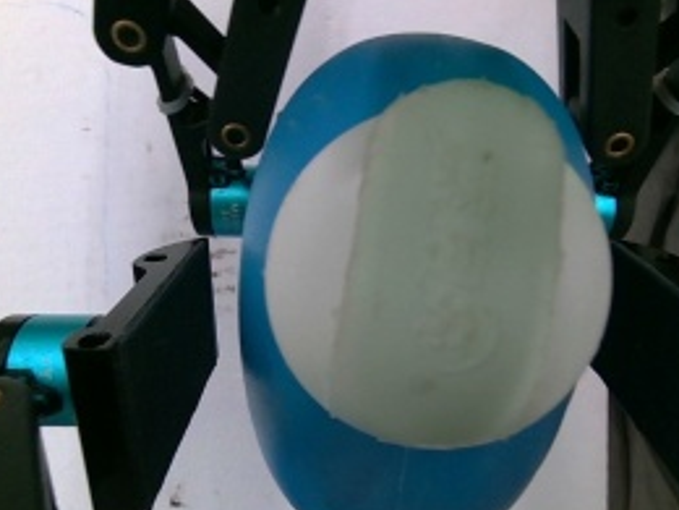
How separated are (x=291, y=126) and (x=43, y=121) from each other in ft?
0.986

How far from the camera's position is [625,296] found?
93 mm

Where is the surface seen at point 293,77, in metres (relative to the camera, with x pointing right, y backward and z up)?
(-0.027, -0.343, 0.107)

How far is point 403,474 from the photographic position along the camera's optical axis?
0.092 metres

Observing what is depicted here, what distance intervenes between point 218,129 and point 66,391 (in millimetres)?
60

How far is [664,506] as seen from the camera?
0.369 metres

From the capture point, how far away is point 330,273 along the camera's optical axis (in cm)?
7.8

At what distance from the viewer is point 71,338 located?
81 millimetres

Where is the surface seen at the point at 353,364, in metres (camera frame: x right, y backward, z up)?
(0.002, -0.079, -0.015)

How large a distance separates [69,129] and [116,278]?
94 mm

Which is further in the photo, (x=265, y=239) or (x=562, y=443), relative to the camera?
(x=562, y=443)

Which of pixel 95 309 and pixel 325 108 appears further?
pixel 95 309

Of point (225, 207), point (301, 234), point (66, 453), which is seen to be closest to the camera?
point (301, 234)

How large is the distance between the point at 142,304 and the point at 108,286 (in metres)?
0.269

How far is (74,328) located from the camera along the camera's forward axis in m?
0.089

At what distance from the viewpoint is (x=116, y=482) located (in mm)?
84

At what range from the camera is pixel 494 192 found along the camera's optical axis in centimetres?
7.4
